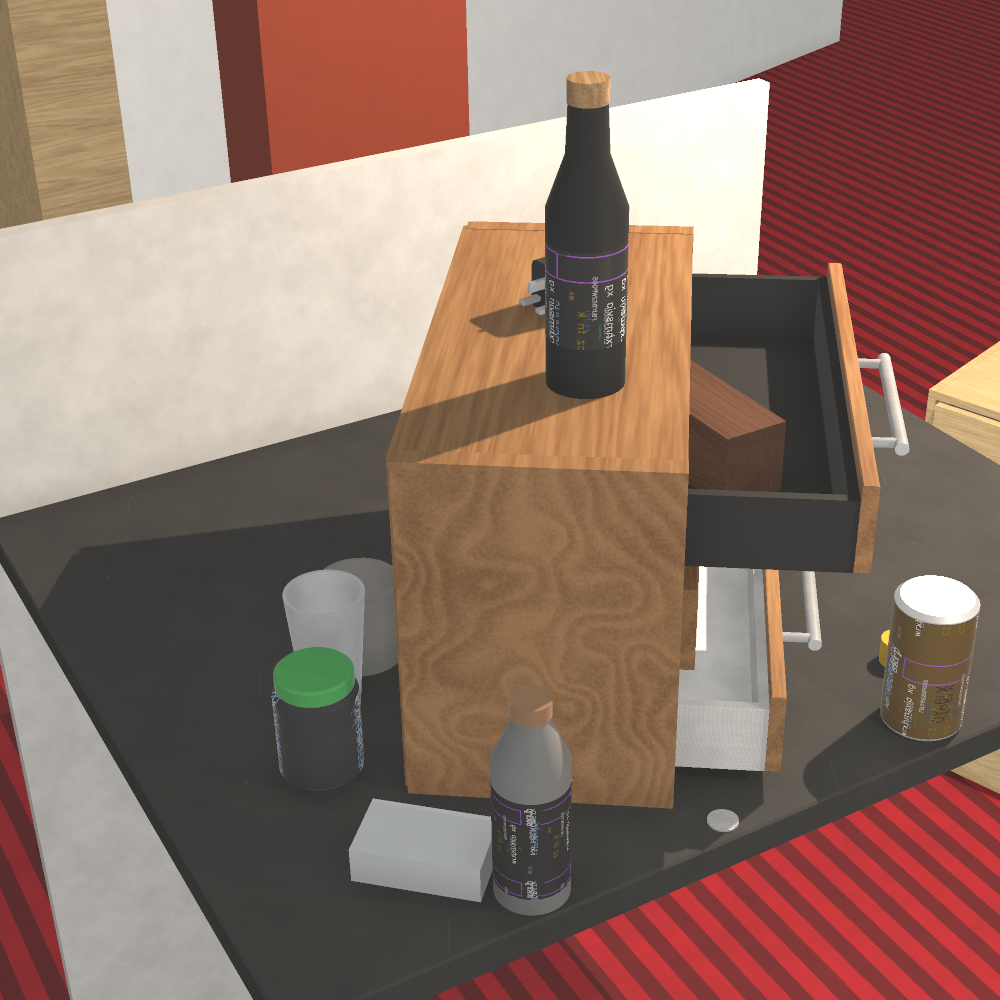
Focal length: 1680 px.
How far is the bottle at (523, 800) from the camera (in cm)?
115.5
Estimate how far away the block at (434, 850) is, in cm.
123.0
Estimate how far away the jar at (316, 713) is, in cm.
131.6
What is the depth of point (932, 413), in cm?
250.9
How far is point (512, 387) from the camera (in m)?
1.26
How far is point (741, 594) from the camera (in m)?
1.51
